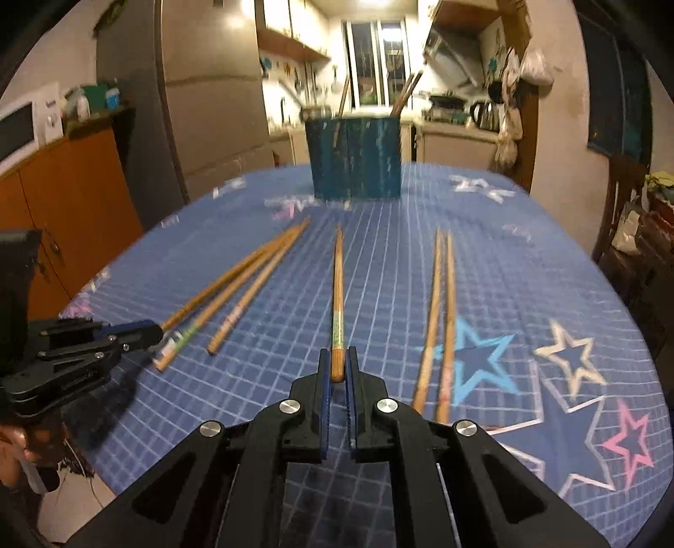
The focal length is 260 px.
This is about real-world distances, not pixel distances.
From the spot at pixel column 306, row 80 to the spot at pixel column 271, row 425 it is 141.2 inches.
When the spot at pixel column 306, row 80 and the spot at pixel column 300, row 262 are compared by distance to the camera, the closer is the spot at pixel column 300, row 262.
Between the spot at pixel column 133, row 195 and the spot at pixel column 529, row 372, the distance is 51.8 inches.
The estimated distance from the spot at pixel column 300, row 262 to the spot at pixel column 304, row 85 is 130.7 inches.
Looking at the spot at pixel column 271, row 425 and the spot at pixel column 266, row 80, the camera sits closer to the spot at pixel column 271, row 425.
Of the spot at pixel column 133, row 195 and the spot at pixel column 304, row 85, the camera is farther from the spot at pixel column 304, row 85.
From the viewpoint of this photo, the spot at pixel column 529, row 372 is 5.2 inches away.
